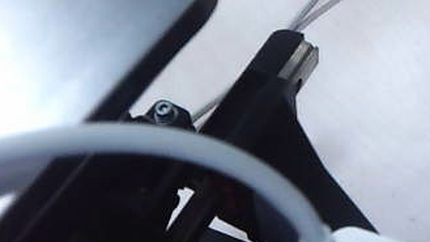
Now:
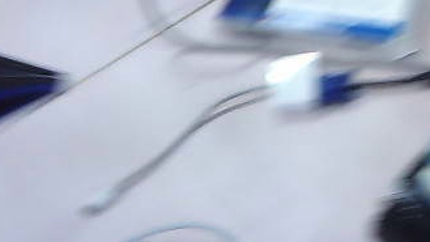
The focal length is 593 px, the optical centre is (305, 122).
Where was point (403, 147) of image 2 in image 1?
out of view
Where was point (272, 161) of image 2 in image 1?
out of view
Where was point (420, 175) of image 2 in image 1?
out of view
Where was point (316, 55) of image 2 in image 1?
out of view
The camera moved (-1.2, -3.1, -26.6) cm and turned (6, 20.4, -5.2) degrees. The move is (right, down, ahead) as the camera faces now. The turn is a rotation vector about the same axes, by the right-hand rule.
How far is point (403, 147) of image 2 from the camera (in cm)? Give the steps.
In image 1: out of view, so can't triangulate
Depth: about 55.0 cm
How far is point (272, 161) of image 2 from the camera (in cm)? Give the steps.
In image 1: out of view, so can't triangulate
Depth: about 56.1 cm
